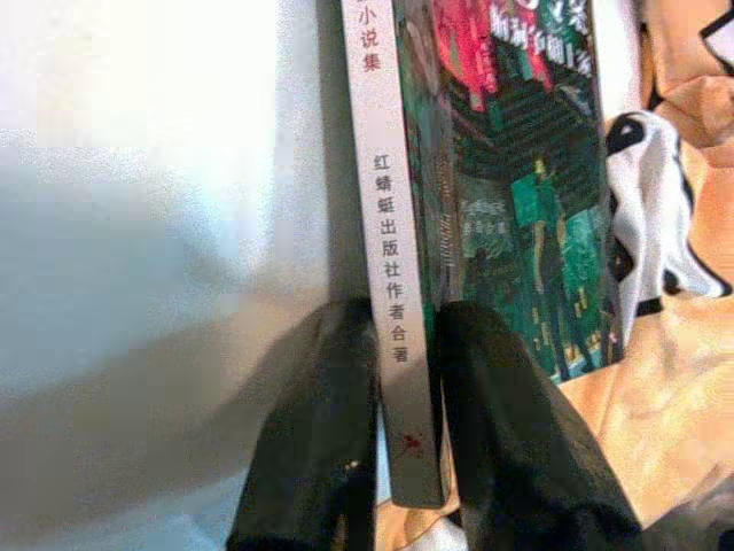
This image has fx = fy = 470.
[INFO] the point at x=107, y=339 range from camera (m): 0.070
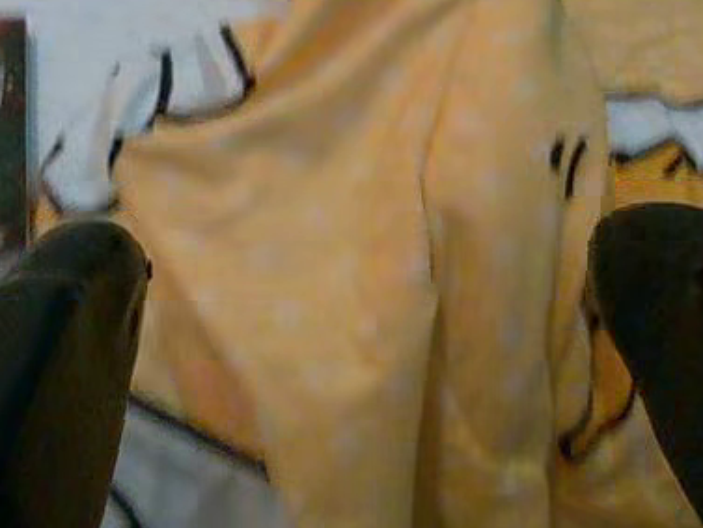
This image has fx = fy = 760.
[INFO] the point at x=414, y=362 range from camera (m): 0.292
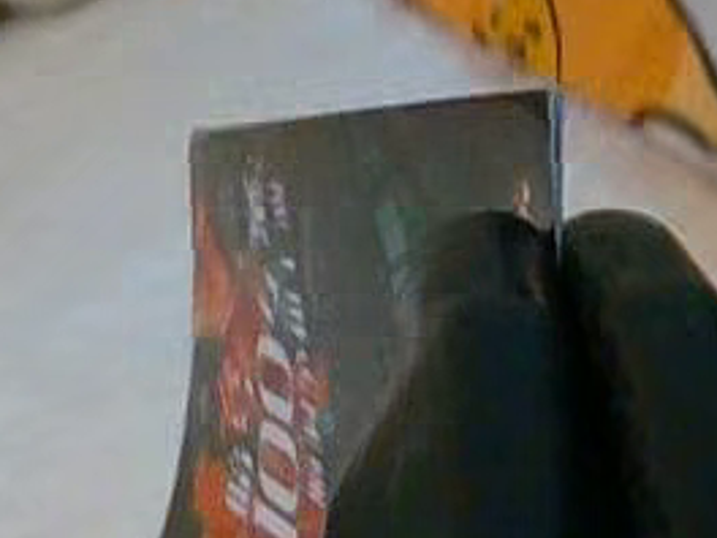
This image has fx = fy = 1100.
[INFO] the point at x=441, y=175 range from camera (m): 0.131
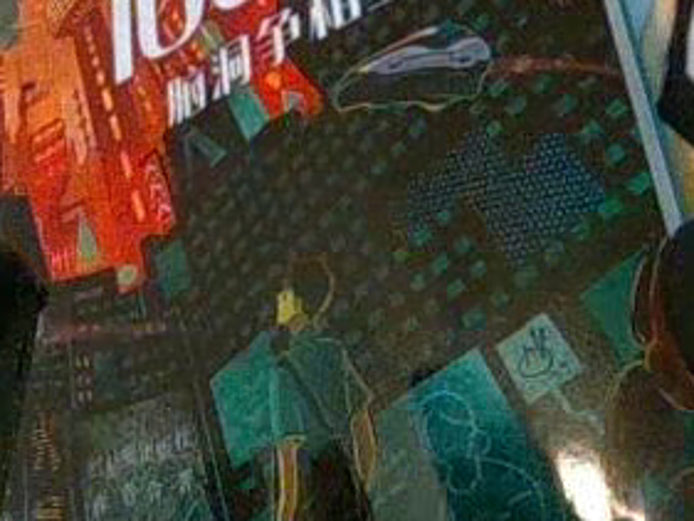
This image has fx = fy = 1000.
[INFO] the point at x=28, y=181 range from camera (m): 0.200
